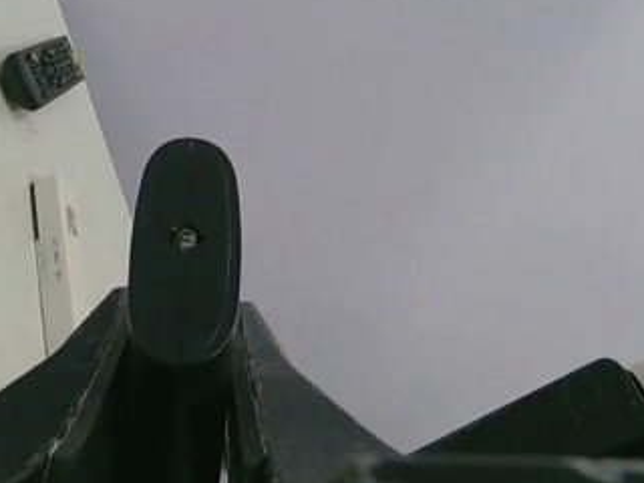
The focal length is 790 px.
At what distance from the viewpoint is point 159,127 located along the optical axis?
827mm

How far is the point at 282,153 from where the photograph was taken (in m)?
0.83

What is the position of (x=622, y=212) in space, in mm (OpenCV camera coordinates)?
(295, -30, 830)

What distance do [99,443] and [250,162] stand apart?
0.75m

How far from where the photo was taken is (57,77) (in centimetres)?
65.4

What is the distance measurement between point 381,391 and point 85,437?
78.8 cm

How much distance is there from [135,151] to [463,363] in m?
0.41

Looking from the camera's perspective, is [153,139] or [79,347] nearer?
[79,347]

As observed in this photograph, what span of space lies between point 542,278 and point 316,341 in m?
0.24

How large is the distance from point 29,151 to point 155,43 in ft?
0.88

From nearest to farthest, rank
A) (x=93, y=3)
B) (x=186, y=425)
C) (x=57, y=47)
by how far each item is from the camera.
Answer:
1. (x=186, y=425)
2. (x=57, y=47)
3. (x=93, y=3)

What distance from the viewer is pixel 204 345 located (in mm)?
92

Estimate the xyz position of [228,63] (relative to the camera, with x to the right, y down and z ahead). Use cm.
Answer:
(-9.8, -18.7, 82.0)

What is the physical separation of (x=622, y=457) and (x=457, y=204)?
2.074ft

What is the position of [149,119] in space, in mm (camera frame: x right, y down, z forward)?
(-183, -130, 827)

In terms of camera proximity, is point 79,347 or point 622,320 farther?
point 622,320

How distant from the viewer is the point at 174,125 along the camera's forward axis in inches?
32.55

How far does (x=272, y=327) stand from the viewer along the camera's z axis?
2.772 feet

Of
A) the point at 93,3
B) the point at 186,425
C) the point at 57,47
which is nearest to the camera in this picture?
the point at 186,425

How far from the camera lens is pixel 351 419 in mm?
89

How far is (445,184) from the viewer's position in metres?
0.83

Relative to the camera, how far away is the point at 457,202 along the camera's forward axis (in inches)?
32.69
